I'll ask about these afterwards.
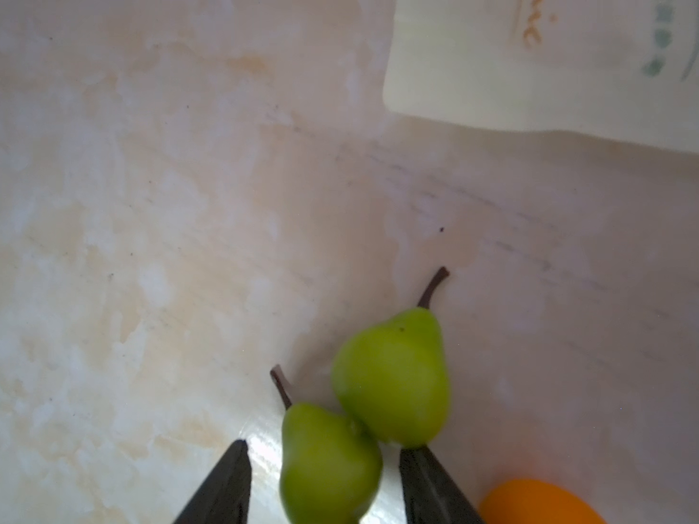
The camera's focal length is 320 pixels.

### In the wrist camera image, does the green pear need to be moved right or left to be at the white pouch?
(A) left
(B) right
(B)

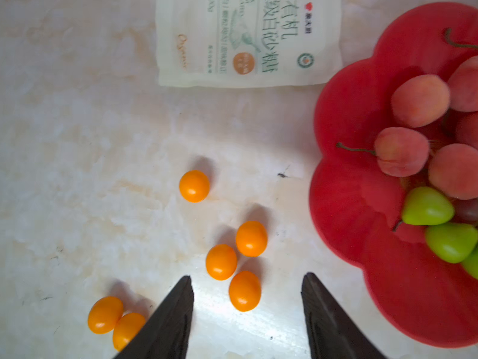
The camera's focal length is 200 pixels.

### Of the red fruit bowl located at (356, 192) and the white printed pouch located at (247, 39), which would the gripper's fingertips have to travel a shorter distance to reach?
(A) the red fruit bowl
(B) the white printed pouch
(A)

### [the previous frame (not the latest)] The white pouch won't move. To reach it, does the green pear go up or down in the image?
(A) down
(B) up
(B)

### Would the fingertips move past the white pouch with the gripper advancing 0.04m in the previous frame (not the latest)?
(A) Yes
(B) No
(A)

